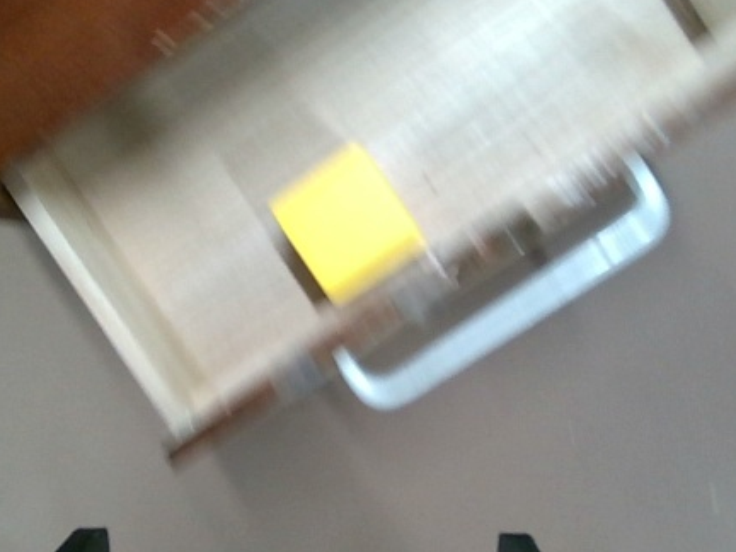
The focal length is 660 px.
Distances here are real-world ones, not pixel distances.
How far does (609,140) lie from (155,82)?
220 mm

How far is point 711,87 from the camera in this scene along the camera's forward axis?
26.2 cm

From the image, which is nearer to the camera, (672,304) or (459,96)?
(459,96)

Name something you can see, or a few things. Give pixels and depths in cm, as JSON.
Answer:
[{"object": "handle", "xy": [494, 338], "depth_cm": 30.1}, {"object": "yellow block", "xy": [345, 222], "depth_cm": 28.7}]

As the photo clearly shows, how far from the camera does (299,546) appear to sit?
461mm

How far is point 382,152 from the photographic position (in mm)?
332

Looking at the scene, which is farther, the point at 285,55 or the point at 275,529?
the point at 275,529

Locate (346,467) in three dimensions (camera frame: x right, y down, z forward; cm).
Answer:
(-1.5, 13.5, 45.8)

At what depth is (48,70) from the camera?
0.26m

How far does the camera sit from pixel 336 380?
458mm

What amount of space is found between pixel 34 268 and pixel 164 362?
228mm

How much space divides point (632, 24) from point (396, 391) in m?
0.21

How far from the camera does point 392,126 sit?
1.086ft

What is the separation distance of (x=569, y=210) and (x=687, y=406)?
24.8cm

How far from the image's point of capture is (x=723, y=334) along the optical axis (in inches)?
17.28

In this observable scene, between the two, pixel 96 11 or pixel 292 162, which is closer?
pixel 96 11

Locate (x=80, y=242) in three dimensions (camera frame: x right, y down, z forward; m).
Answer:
(-0.132, -0.015, 0.300)

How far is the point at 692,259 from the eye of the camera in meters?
0.44
